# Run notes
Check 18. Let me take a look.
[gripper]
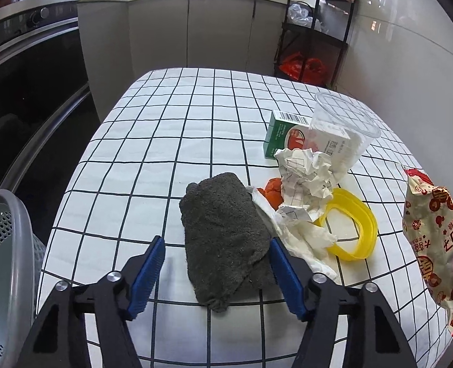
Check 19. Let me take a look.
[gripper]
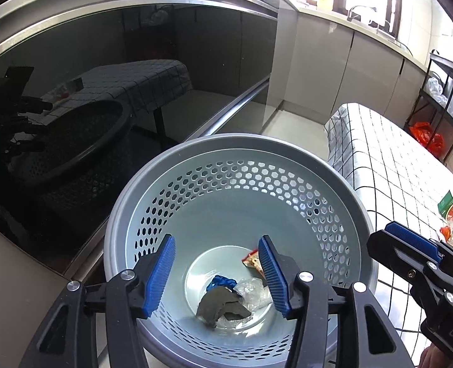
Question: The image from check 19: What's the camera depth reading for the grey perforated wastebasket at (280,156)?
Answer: 9.7 inches

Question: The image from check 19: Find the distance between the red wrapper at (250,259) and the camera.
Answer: 14.1 inches

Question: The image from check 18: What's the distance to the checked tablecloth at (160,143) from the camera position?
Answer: 8.9 inches

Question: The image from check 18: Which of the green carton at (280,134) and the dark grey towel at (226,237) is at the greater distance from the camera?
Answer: The green carton

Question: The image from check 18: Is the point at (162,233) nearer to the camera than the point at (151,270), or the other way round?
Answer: The point at (151,270)

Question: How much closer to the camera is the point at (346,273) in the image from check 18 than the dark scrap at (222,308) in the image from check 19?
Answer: 5.2 inches

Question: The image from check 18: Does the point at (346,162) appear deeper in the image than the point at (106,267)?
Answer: Yes

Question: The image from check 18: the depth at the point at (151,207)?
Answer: 6.5 inches

